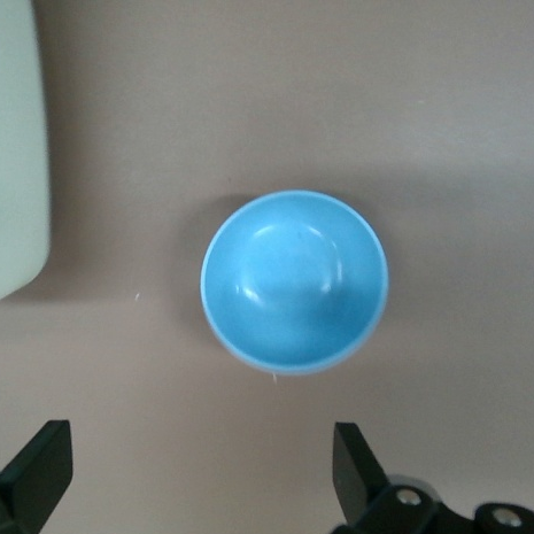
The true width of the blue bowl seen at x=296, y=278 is 14cm.
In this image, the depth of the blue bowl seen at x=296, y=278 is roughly 35cm.
